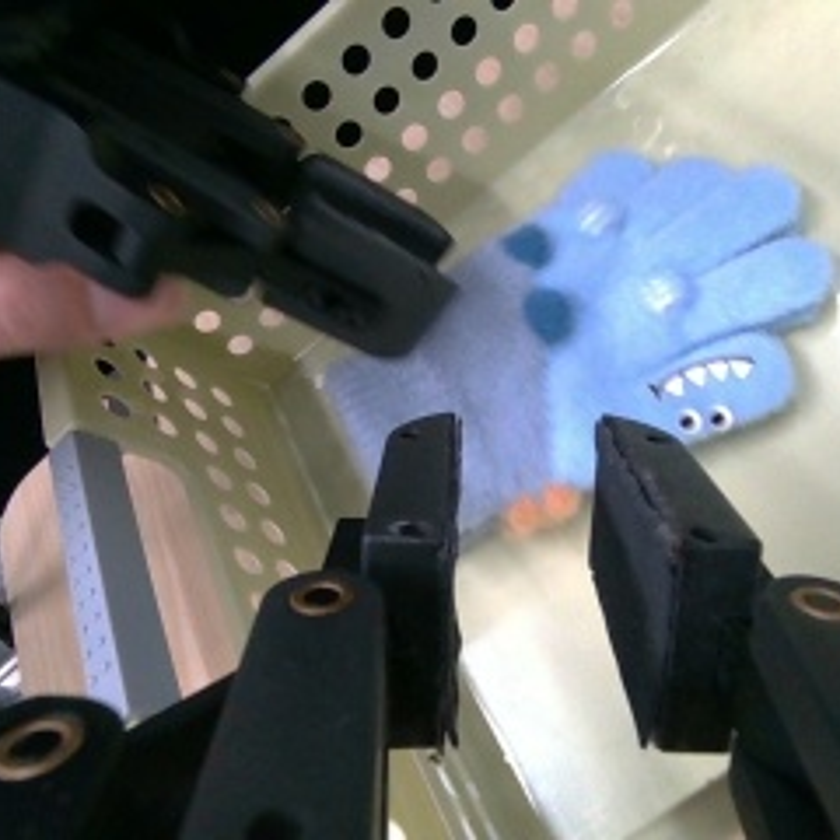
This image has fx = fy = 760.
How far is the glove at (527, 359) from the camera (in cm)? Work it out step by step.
True span ≈ 13.1 cm
Edges: (351, 443), (794, 234)
Apparent span = √((794 − 351)² + (443 − 234)²) = 490 px
Depth = focal length × true span / apparent span = 760 × 13.1 / 490 = 20.3 cm
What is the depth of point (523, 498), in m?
0.184
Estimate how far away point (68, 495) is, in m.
0.175
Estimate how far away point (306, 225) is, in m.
0.157
